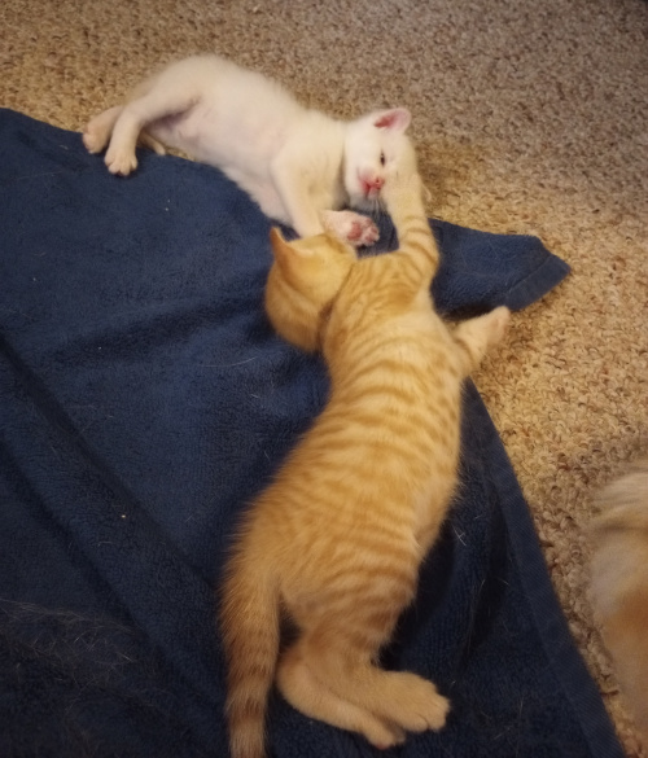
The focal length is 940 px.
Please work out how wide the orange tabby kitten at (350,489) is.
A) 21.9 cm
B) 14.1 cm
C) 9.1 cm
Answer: C
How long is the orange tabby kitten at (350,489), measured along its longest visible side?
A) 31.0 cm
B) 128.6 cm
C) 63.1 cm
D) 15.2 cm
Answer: A
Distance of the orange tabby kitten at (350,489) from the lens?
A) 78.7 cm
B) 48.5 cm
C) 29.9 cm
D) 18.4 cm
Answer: B
